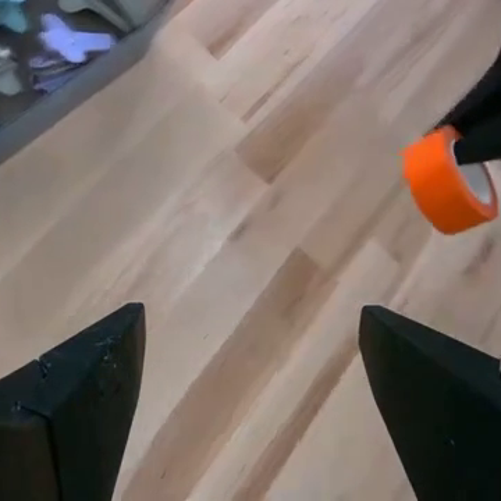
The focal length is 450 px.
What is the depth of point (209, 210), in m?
0.318
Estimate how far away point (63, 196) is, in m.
0.288
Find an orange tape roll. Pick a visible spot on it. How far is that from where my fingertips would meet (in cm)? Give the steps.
Where the fingertips would meet: pixel (255, 333), depth ≈ 11.0 cm
Orange tape roll: pixel (452, 188), depth ≈ 24.3 cm
Forward = object depth - fingertip depth = 24.3 - 11.0 = 13.3 cm
Right of the fingertips ≈ 12.0 cm
Down from the fingertips ≈ -5.5 cm
Distance = √(forward² + right² + down²) = √(13.3² + 12.0² + (-5.5)²) = 18.7 cm
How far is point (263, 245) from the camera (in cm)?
32.8
